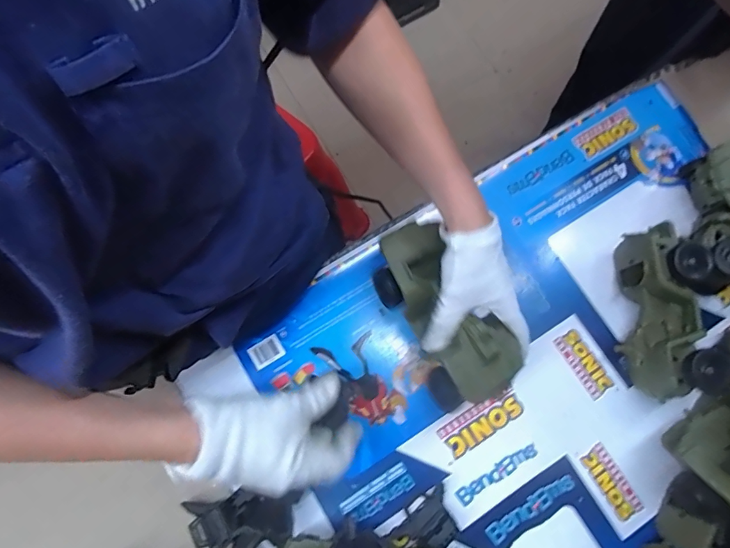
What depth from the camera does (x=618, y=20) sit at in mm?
740

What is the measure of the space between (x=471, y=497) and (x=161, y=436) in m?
0.320

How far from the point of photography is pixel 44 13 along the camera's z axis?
0.508 ft

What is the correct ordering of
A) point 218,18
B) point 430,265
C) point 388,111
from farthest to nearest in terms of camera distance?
point 430,265, point 388,111, point 218,18

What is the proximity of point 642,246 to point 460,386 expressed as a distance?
0.858 feet

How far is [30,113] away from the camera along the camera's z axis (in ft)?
0.557

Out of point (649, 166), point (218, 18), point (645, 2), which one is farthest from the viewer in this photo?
point (645, 2)

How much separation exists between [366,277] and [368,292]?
0.019 m

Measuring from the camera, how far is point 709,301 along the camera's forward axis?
0.509 m

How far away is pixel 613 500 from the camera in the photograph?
18.31 inches

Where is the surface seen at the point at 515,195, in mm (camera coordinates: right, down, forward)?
(190, -98, 550)

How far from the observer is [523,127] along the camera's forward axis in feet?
4.475

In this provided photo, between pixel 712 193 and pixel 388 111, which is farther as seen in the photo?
pixel 712 193

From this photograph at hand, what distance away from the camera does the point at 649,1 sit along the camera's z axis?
0.682m

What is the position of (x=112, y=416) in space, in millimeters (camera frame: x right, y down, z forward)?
(-176, 100, 329)

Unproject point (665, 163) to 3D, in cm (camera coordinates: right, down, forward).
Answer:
(39.1, -14.3, 55.2)

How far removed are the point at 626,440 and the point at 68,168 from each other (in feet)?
1.800

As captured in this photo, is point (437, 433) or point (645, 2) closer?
point (437, 433)

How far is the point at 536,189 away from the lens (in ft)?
1.807

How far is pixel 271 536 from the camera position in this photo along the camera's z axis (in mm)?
428

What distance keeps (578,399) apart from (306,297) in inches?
13.10

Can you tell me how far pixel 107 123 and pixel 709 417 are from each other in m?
0.495

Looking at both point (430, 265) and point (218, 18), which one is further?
point (430, 265)
